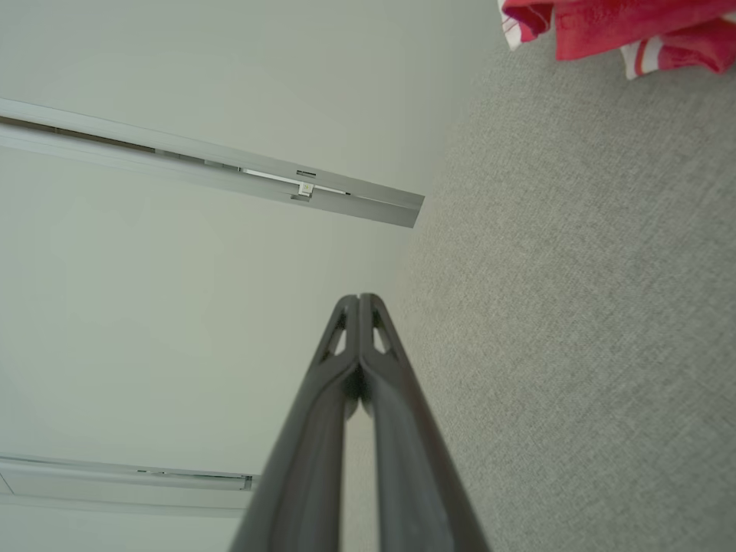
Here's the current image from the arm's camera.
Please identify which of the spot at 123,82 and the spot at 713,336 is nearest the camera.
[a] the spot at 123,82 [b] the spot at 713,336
b
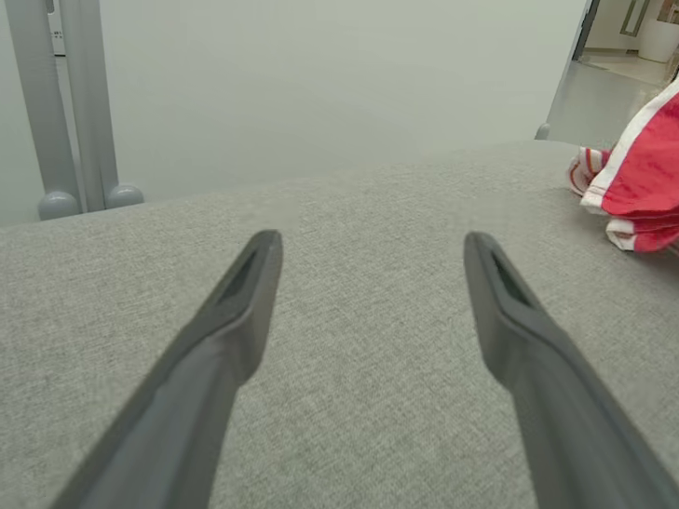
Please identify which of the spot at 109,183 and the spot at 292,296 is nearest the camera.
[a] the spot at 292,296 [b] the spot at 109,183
a
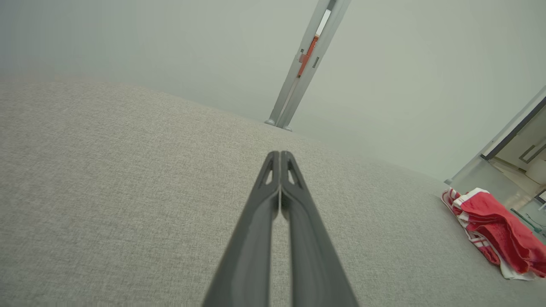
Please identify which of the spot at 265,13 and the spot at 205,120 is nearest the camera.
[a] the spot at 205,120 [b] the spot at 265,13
a
